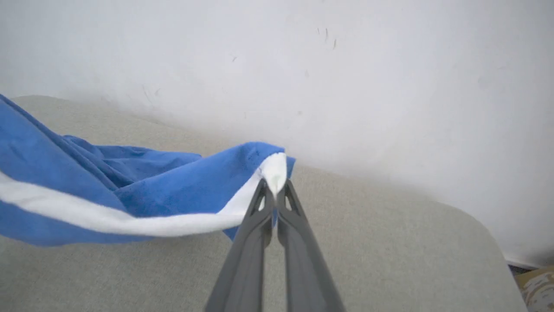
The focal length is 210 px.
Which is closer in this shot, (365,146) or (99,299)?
(99,299)

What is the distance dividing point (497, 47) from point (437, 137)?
0.183m

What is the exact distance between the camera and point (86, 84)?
1.845 feet

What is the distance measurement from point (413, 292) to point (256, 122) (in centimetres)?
42.3

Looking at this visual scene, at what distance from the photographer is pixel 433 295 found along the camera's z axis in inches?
10.78

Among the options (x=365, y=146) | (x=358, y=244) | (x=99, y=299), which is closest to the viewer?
(x=99, y=299)

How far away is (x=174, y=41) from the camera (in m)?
0.417

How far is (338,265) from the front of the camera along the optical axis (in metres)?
0.279

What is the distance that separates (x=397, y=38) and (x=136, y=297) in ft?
1.596

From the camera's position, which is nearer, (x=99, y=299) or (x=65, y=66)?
(x=99, y=299)

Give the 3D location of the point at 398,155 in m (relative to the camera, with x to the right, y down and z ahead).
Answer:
(0.286, 0.001, 0.491)

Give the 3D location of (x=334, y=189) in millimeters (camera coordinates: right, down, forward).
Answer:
(104, 61, 375)

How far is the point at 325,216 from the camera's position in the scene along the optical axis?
330mm

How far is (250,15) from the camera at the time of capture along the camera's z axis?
35.4cm

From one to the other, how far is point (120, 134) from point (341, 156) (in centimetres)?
47.5

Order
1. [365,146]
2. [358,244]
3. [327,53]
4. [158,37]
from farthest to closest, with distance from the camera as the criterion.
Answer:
[365,146] → [158,37] → [327,53] → [358,244]

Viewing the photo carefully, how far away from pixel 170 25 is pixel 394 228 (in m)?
0.534

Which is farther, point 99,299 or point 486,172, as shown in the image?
point 486,172

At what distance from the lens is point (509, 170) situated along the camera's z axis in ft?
1.467

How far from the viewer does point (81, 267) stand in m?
0.229

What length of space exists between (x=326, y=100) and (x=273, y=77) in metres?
0.116

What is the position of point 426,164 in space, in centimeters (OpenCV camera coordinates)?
(35.3, 2.2, 49.1)

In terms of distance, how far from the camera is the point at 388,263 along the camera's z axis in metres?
0.294
